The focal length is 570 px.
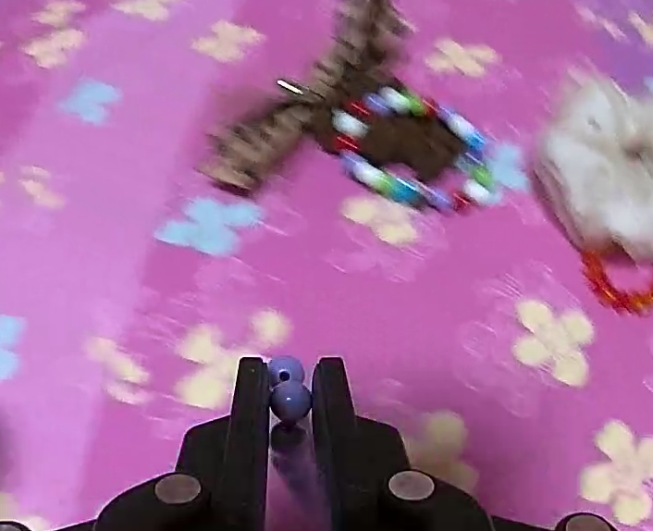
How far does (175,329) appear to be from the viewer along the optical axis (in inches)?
9.36

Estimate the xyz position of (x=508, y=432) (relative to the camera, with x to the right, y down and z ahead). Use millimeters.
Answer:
(72, 66, 210)

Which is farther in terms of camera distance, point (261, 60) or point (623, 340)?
point (261, 60)

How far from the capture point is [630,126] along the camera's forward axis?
9.75 inches

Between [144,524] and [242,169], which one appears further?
[242,169]

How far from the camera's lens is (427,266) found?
0.251 m

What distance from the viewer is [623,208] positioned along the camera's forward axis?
22.7 cm

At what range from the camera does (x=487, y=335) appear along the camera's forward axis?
0.764 feet

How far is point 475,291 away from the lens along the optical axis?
0.244 metres

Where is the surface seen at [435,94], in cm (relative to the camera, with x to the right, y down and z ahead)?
(6.3, -9.6, 31.2)

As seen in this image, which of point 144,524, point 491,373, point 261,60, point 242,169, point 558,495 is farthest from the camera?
point 261,60

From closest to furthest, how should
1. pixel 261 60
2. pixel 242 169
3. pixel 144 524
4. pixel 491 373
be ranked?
pixel 144 524 → pixel 491 373 → pixel 242 169 → pixel 261 60

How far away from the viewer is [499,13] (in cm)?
35.8

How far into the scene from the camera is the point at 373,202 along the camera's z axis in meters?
0.271

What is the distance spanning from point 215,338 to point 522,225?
151 mm

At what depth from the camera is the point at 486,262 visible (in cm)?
25.2

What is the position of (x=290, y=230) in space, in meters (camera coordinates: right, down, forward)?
(-0.016, -0.016, 0.264)

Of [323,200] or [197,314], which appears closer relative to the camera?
[197,314]

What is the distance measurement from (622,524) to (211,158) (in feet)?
0.849

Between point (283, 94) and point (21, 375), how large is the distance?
0.189 m

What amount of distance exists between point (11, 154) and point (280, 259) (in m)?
0.184

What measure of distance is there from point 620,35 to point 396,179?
0.763 ft

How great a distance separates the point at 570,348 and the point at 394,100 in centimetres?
14.3
